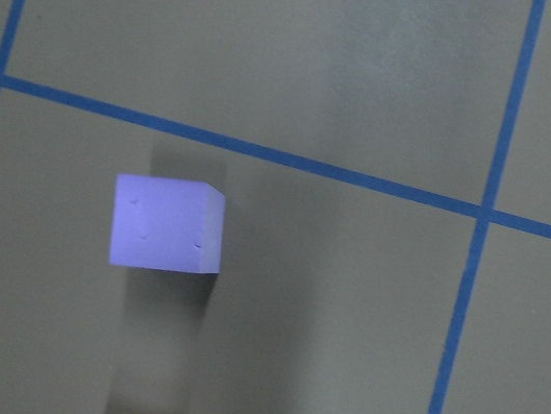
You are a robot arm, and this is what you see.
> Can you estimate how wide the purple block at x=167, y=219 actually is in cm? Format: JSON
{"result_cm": 7.6}
